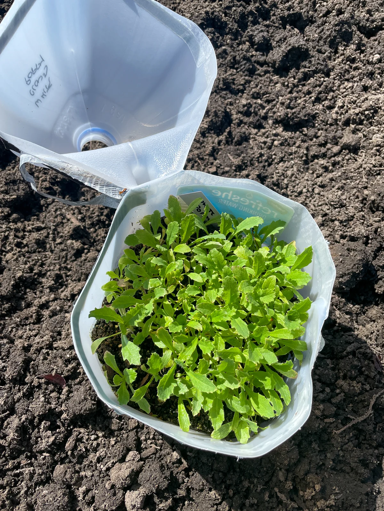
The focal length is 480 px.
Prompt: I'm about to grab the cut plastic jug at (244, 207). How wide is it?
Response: Maybe 15.9 cm.

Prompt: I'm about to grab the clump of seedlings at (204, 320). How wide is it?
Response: Maybe 13.7 cm.

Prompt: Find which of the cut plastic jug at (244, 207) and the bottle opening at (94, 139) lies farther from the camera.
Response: The bottle opening, I'd say.

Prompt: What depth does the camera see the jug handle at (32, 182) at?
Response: About 32.6 cm from the camera.

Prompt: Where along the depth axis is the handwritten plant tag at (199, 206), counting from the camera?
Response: I'd say 31.3 cm.

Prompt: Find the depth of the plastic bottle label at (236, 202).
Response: It's 30.2 cm away.

